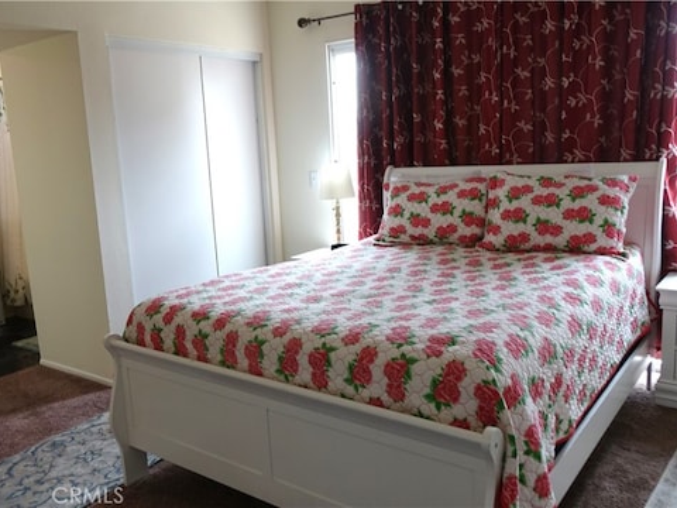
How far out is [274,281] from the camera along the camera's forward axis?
2.67 meters

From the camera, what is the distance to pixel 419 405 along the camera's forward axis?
1.73 metres

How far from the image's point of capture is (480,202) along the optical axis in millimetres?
3372

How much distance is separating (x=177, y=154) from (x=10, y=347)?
1.81m

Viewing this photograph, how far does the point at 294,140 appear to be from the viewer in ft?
14.7

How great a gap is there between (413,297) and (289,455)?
0.73 meters

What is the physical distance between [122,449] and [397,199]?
6.33ft

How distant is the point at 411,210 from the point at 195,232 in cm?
144

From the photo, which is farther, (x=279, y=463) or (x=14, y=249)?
(x=14, y=249)

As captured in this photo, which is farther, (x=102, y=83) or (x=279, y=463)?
(x=102, y=83)

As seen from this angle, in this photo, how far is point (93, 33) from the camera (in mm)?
3308

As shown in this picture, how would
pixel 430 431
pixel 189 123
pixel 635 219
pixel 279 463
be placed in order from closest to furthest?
pixel 430 431 → pixel 279 463 → pixel 635 219 → pixel 189 123

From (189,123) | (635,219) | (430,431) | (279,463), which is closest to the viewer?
(430,431)

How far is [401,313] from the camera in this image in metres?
2.11

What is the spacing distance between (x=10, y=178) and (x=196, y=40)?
6.06ft

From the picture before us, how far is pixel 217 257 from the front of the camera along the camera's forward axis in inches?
168

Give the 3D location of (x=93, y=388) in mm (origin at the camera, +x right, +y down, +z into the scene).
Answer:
(-1364, 751, 3506)

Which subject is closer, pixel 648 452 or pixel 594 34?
pixel 648 452

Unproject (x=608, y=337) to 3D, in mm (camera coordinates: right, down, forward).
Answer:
(1008, 314, 2445)

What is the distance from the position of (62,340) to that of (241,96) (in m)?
1.97

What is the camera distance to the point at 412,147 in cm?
396

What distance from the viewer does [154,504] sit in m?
2.34

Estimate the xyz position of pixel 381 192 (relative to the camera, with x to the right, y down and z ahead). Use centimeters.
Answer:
(27, -39, 412)
